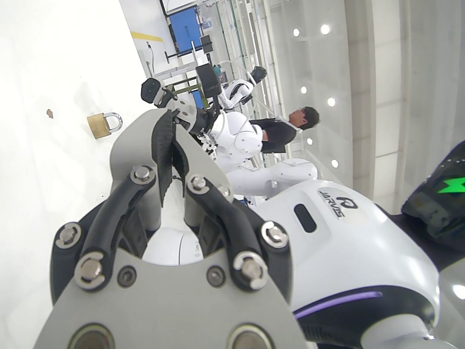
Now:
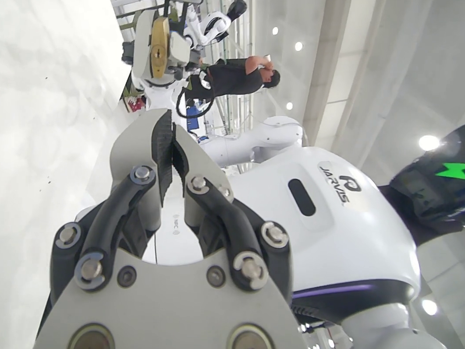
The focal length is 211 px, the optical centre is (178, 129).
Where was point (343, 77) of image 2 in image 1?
[386, 127]
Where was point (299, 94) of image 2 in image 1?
[343, 150]
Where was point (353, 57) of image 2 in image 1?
[392, 106]
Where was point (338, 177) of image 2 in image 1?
[335, 198]
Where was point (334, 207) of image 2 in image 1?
[330, 222]
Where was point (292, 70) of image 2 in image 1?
[329, 126]
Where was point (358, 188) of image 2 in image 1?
[355, 206]
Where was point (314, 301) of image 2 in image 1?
[325, 316]
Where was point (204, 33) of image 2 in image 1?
[229, 98]
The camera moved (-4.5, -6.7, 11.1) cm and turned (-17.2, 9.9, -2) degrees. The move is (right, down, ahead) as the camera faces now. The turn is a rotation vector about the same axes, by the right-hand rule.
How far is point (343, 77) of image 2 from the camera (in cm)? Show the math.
Match in image 1: (386, 127)
Lens distortion: too large to triangulate
Estimated depth ≈ 369.4 cm
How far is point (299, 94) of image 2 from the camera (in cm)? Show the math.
Match in image 1: (343, 150)
Lens distortion: too large to triangulate
Estimated depth ≈ 485.9 cm
